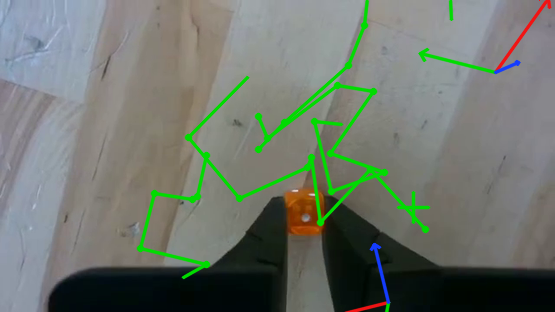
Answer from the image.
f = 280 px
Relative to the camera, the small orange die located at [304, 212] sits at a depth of 10 cm.
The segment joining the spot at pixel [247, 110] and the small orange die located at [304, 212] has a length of 4 cm.
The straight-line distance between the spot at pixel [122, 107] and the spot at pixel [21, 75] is 4 cm.
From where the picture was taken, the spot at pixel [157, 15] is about 9 cm away.
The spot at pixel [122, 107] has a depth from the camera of 10 cm.
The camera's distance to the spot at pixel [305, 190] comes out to 10 cm.
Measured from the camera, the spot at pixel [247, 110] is 10 cm away.
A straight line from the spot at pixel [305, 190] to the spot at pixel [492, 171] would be 7 cm long.
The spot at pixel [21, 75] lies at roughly 10 cm from the camera.
